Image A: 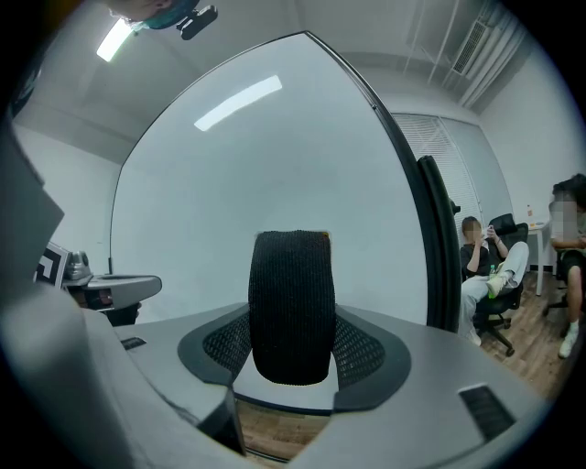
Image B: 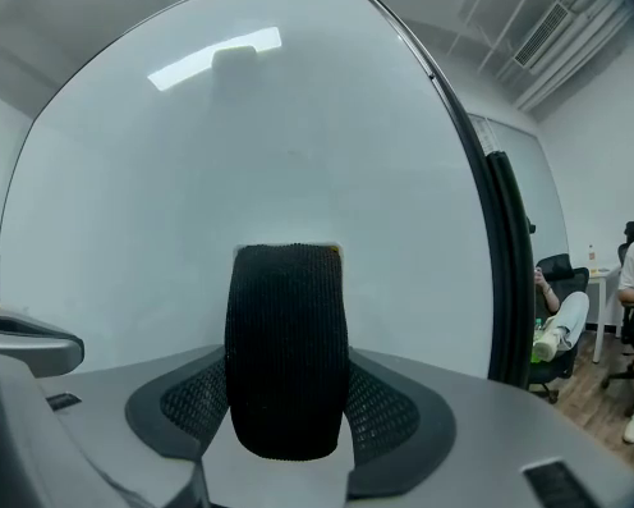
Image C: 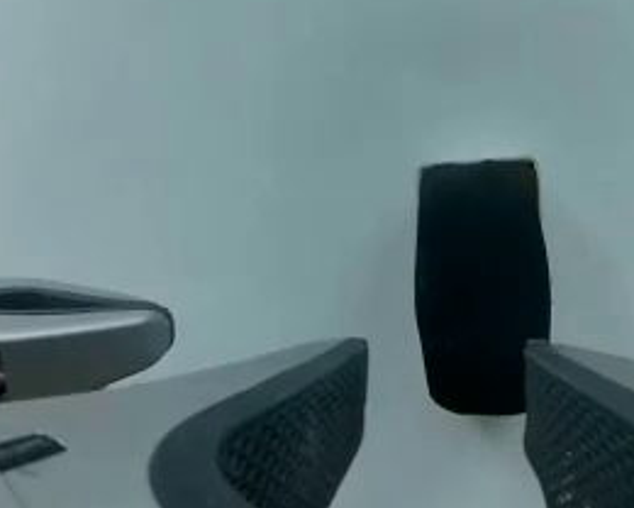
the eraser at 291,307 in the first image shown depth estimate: 87 millimetres
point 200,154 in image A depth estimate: 200 millimetres
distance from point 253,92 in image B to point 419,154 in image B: 145 millimetres
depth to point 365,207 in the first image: 128 millimetres
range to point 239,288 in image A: 157 millimetres
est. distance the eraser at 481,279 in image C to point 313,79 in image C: 147 millimetres
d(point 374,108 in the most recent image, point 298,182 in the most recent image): 61 millimetres
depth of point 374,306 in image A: 118 millimetres
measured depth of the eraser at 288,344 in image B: 87 millimetres
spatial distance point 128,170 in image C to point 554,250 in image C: 309 millimetres
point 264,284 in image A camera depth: 92 millimetres
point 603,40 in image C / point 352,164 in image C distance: 149 millimetres
